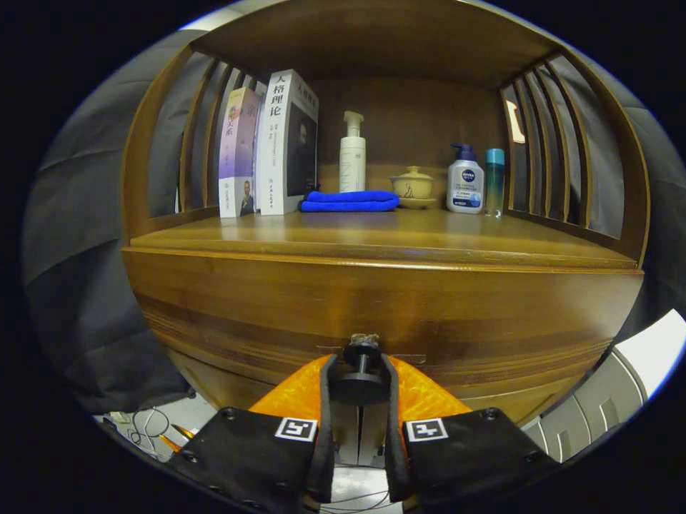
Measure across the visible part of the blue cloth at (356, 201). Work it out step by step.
Physical span ≈ 13.3 cm
Opposite edges: (301, 201), (399, 201)
Apparent span = 399 - 301 = 98 px
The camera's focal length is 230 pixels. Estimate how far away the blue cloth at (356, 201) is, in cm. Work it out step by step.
Distance = focal length × physical span / apparent span = 230 × 13.3 / 98 = 31.2 cm
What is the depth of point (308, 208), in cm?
29.5
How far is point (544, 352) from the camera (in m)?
0.134
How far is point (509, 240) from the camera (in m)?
0.154
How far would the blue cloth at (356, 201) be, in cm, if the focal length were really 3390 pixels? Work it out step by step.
Distance = focal length × physical span / apparent span = 3390 × 13.3 / 98 = 460.1 cm
